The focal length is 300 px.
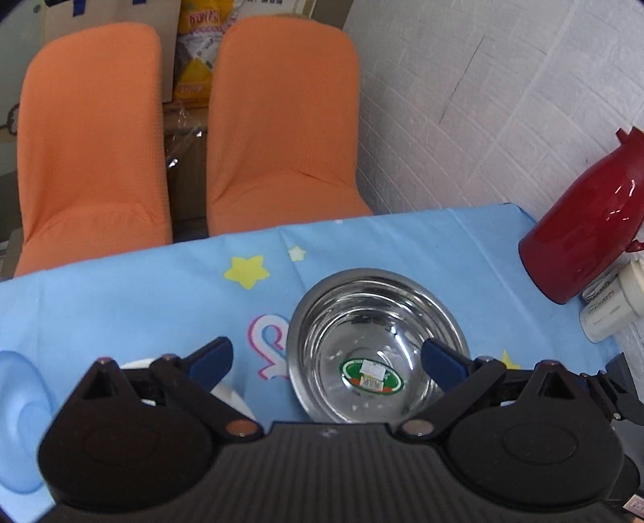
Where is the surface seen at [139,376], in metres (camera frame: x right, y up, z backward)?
(-0.064, -0.036, -0.079)

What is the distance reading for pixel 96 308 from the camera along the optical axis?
7.24 inches

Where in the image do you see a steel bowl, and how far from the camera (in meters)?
[376, 345], 0.229 meters

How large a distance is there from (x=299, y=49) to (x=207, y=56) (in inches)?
13.92

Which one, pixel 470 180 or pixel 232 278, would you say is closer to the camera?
pixel 232 278

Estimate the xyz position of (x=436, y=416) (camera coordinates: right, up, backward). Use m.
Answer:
(0.026, -0.037, -0.064)

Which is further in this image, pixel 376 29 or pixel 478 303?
pixel 376 29

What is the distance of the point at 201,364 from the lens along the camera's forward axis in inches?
4.12

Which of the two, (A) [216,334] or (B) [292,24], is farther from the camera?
(B) [292,24]

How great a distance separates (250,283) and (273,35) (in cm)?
55.3

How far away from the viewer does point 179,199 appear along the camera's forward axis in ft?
2.73

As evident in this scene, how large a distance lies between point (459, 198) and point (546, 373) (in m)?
0.63

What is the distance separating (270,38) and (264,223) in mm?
407

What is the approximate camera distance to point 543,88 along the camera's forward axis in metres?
0.38

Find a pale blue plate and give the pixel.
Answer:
(20, 419)

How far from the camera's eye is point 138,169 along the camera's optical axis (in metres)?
0.47

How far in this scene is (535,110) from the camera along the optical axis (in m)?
0.41

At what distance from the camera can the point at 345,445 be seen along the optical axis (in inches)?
2.15

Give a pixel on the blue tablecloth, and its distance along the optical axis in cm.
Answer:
(141, 290), 20.8 cm

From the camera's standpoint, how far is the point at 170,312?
20.6cm

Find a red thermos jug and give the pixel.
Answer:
[587,233]
